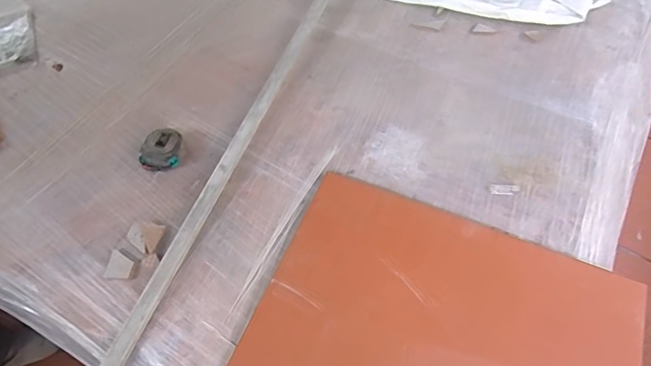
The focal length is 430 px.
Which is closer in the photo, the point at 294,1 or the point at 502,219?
the point at 502,219

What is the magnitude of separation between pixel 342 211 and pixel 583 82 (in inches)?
21.77

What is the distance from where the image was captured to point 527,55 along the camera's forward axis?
0.862 m

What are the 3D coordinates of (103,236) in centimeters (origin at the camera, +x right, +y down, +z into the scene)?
(-34.9, 8.5, 67.9)

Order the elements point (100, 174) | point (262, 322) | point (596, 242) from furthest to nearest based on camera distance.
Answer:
1. point (100, 174)
2. point (596, 242)
3. point (262, 322)

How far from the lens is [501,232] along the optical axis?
64.6 centimetres

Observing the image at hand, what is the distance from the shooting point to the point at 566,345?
54.3 centimetres

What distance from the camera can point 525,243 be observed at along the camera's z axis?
62.7cm

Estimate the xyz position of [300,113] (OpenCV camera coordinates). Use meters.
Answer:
(-0.045, -0.129, 0.795)

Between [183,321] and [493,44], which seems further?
[493,44]

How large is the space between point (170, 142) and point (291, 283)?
0.315 metres

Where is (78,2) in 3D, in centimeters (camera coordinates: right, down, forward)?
(-53.3, -38.9, 93.8)

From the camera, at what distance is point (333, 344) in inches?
22.69

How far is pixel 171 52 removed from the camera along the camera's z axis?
872 mm

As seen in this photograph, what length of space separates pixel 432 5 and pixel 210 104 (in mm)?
519

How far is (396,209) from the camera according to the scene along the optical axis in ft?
2.178

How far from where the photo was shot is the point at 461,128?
0.769 meters

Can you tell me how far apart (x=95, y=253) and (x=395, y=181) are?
0.489m

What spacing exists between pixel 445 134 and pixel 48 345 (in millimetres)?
1268

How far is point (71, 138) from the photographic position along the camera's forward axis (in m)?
0.777

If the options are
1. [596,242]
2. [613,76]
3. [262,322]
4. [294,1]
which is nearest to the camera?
[262,322]

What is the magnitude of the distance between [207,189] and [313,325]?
269 millimetres

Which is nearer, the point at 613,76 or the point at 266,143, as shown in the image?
the point at 266,143
